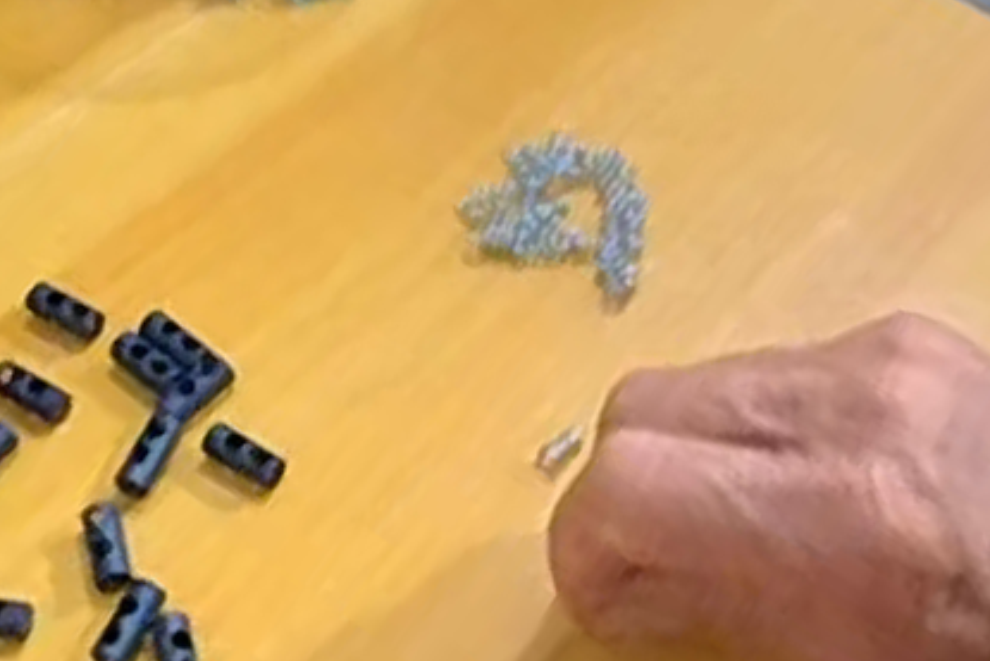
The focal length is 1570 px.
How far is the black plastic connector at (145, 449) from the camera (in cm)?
34.2
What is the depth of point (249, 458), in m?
0.339
